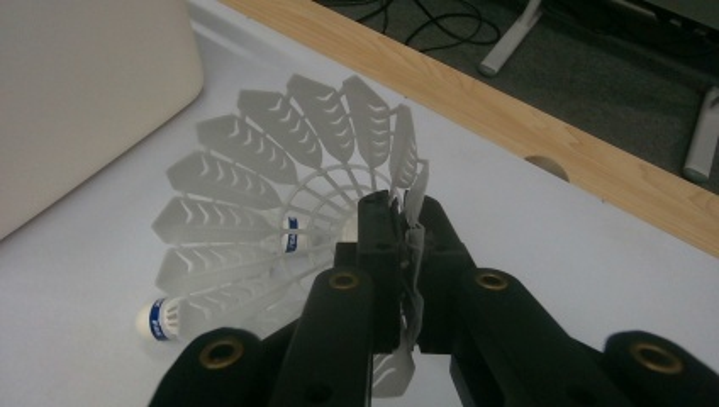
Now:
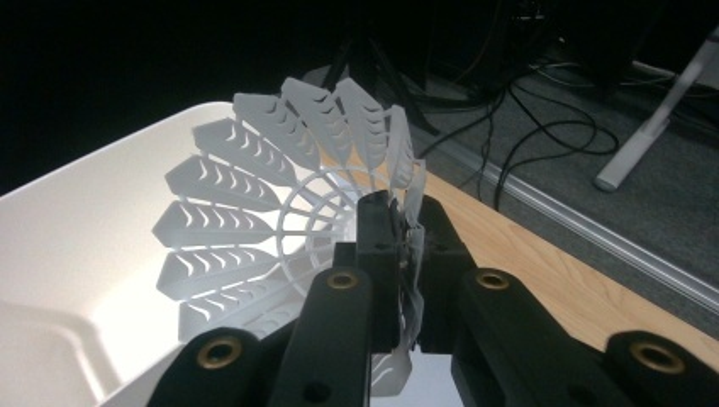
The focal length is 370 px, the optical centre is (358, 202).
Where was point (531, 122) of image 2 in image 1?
[424, 15]
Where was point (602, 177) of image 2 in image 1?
[485, 63]
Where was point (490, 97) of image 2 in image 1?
out of view
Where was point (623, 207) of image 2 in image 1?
[502, 90]
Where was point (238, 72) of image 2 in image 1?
out of view
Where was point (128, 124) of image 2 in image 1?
out of view
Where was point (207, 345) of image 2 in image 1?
on the gripper
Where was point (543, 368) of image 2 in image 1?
on the gripper
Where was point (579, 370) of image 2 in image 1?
on the gripper
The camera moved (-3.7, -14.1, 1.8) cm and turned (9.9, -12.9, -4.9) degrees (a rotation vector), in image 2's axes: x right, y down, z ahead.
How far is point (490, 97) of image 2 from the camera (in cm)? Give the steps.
In image 1: out of view, so can't triangulate
Estimated depth ≈ 158.8 cm
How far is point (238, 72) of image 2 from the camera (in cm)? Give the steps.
In image 1: out of view, so can't triangulate
Estimated depth ≈ 128.2 cm
